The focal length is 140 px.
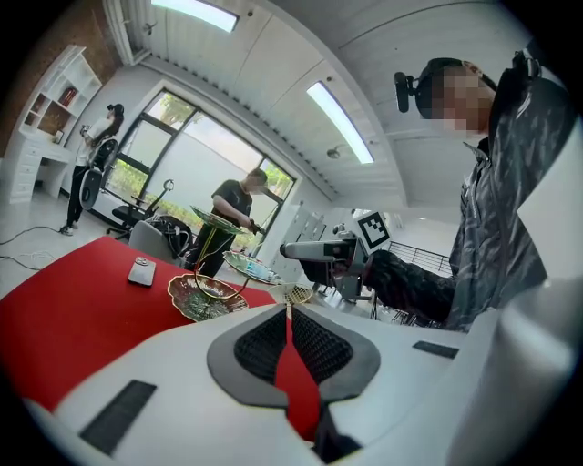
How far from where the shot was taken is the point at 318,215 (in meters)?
3.037

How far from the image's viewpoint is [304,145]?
94.54 inches

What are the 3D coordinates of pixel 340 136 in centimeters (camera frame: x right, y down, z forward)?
(78.5, -153.3, 182.8)

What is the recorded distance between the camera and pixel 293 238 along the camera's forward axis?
2747 mm

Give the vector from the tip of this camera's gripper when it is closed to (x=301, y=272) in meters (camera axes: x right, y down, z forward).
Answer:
(0.238, 0.836, 2.933)

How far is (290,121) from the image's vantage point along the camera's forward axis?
1.967m

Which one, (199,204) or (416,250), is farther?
(416,250)

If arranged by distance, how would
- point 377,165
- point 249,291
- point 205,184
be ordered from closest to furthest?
point 249,291 < point 377,165 < point 205,184

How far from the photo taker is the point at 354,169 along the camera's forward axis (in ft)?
7.811

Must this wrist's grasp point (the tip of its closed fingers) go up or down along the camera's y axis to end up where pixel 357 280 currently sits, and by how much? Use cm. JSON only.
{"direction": "down", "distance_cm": 3.1}

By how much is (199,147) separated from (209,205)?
1148mm

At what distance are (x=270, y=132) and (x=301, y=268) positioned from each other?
2894 millimetres

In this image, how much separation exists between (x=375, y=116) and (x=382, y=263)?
172.9 cm

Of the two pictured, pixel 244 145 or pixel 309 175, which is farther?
pixel 309 175

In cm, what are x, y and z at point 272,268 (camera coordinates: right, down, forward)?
(-33.9, 67.9, 263.4)

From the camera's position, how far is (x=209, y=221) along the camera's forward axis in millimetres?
300

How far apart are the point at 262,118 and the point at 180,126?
1550 millimetres

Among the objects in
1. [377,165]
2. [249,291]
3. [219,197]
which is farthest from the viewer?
[377,165]

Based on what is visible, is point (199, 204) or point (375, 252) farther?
point (199, 204)

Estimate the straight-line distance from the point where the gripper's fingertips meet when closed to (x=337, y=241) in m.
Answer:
0.138

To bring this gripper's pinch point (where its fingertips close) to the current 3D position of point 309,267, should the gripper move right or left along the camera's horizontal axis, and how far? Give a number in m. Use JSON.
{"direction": "right", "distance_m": 0.029}

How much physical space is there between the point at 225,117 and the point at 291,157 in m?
1.530

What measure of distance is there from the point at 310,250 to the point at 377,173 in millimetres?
2702

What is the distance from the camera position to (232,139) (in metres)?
2.370

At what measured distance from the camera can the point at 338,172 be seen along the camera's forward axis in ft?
8.883

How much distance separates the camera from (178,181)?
2.047m

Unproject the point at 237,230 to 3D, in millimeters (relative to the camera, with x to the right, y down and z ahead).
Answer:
(-133, -7, 335)
